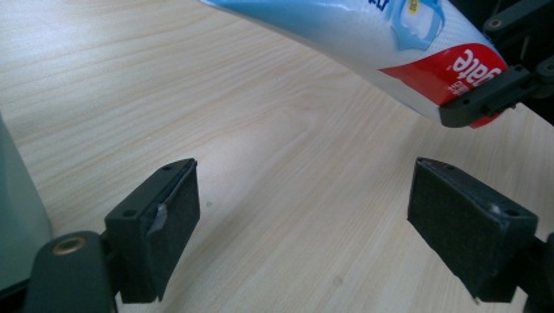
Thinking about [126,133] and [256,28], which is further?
[256,28]

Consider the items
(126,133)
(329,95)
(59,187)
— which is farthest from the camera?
(329,95)

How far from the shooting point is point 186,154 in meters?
0.17

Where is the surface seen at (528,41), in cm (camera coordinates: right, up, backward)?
(14.3, 6.6, -16.0)

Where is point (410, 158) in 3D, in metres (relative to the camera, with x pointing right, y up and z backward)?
(0.116, -0.001, -0.245)

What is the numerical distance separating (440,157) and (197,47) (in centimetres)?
23.7

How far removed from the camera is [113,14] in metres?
0.22

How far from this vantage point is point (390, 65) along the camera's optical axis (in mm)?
114

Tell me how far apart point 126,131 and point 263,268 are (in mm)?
113

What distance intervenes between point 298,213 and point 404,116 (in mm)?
168

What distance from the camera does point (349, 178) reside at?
8.17 inches

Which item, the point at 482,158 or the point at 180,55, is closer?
the point at 180,55

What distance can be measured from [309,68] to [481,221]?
0.23 m

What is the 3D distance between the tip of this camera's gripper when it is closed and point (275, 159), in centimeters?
8.1

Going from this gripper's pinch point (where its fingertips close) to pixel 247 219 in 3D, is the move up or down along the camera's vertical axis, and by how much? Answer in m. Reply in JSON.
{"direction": "down", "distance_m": 0.029}

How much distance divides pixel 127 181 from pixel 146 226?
10.1cm

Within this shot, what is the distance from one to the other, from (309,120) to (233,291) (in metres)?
0.14

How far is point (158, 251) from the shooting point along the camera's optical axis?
70 mm

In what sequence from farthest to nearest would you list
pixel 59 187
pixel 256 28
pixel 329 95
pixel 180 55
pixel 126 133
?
pixel 256 28 > pixel 329 95 > pixel 180 55 > pixel 126 133 > pixel 59 187

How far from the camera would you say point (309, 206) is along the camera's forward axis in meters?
0.18

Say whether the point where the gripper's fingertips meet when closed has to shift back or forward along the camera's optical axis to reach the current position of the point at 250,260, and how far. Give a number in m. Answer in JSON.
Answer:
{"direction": "forward", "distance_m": 0.038}

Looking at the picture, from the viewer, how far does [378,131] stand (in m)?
0.25

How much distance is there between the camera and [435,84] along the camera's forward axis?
12.9 centimetres

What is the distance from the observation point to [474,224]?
6.8 cm

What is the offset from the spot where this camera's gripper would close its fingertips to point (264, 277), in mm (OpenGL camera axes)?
(-16, -56, -35)

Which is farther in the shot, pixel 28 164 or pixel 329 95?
pixel 329 95

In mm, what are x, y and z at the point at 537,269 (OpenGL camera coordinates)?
(55, -24, -59)
